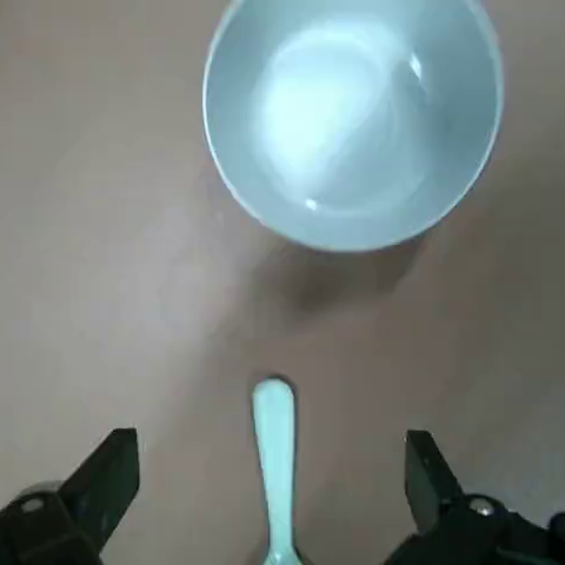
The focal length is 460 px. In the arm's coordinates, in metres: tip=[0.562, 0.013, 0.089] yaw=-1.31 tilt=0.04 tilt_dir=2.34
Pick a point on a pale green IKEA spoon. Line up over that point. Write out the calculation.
Pale green IKEA spoon: pixel (271, 397)
Going straight down, the gripper lands at: (293, 354)
Offset right in the picture ~ -0.013 m
Offset up in the picture ~ -0.024 m
Picture right, in the arm's axes = (cos(yaw), sin(yaw)) = (cos(-1.31), sin(-1.31)) = (0.258, -0.966)
Picture up, in the arm's axes = (-sin(yaw), cos(yaw)) = (0.966, 0.258)
Move = offset right * picture right + offset up * picture up = -0.013 * (0.258, -0.966) + (-0.024) * (0.966, 0.258) = (-0.027, 0.006) m
Target = tip + move = (0.562, 0.013) + (-0.027, 0.006) = (0.535, 0.019) m
Length of the move = sqrt((-0.027)**2 + 0.006**2) = 0.028 m
Already lined up (within 0.02 m)? 0.028 >= 0.02, so no
